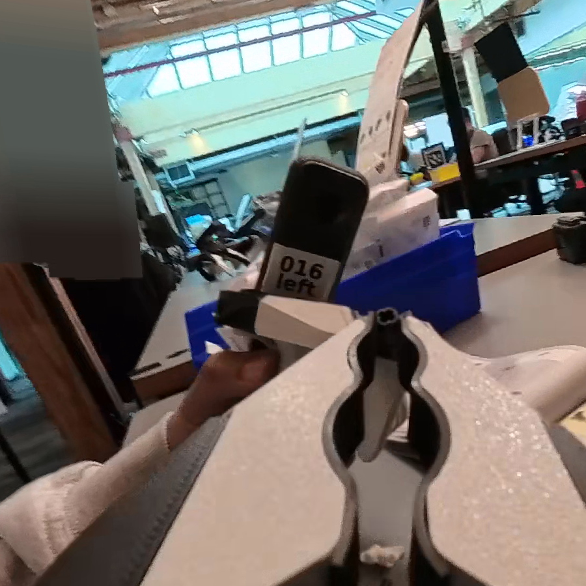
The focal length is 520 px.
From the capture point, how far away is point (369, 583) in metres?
0.24

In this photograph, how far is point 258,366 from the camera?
0.24 m

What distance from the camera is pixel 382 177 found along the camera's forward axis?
1.23 metres

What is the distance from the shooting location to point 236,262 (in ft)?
5.73

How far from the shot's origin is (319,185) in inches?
11.63

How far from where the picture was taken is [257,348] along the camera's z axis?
0.29 meters

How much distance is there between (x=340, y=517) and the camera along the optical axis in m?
0.07

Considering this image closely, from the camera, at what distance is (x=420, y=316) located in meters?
0.55
